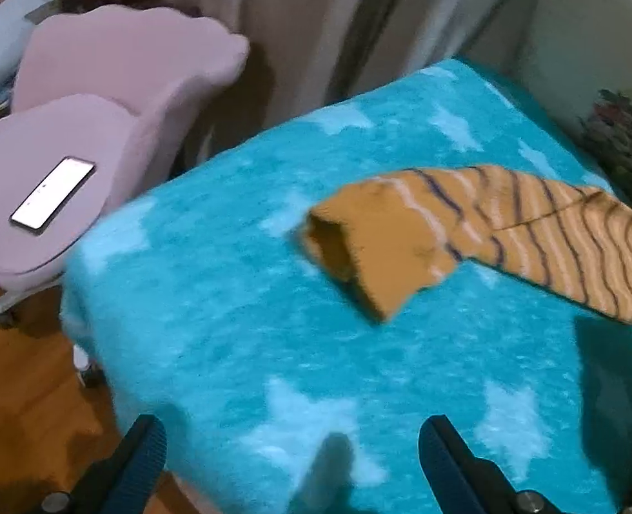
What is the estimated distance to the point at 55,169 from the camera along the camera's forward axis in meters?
0.579

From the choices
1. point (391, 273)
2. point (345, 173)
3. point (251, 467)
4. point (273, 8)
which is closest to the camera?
point (251, 467)

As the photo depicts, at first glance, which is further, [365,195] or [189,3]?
[189,3]

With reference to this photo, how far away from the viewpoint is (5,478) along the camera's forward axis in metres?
0.601

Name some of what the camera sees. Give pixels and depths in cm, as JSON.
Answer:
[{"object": "fluffy turquoise star-patterned blanket", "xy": [233, 332], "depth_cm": 17.0}]

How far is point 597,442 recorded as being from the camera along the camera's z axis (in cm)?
18.5

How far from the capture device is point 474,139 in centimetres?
31.1

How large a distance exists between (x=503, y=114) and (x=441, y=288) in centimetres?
26.4

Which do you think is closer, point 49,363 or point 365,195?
point 365,195

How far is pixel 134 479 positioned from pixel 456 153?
294 millimetres

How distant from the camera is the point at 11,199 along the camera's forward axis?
20.84 inches

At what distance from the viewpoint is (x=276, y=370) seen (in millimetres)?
165

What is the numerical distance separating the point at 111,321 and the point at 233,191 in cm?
9.6

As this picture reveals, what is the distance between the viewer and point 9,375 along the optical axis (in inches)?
29.21

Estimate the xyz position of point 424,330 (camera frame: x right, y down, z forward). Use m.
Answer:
(0.056, 0.036, 0.196)

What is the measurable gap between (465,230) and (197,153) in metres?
0.934

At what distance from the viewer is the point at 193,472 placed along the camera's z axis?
0.155 metres

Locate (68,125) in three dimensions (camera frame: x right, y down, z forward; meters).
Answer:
(-0.483, -0.281, 0.653)
